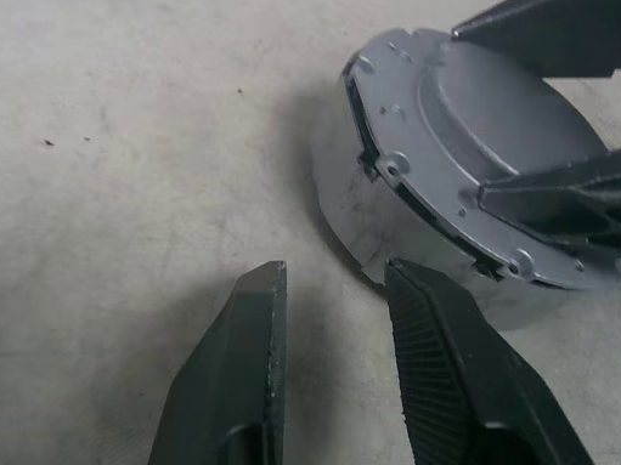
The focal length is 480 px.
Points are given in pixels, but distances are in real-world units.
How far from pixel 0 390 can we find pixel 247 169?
0.08 m

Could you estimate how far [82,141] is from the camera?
0.12 metres

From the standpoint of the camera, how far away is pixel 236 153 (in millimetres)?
139

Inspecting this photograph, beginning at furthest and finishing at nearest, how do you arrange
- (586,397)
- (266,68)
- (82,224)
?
(266,68), (586,397), (82,224)

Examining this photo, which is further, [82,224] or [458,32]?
[458,32]

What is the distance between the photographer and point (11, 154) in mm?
113

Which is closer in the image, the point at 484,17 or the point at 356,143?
the point at 356,143

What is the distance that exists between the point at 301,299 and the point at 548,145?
0.248 feet

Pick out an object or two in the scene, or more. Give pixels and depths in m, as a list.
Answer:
- motor housing (351,214): 0.121 m

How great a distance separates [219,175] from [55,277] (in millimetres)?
51

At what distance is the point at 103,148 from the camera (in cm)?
12.2

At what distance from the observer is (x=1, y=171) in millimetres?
110

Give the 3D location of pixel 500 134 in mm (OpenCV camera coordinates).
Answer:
(47, -24, 121)

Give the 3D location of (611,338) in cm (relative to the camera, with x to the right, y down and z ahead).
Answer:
(9.5, 3.3, 15.5)

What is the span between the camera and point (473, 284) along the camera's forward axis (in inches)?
4.31

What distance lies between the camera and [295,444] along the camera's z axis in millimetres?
97

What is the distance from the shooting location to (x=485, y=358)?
6.6 cm

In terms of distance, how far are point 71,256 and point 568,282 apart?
0.11m
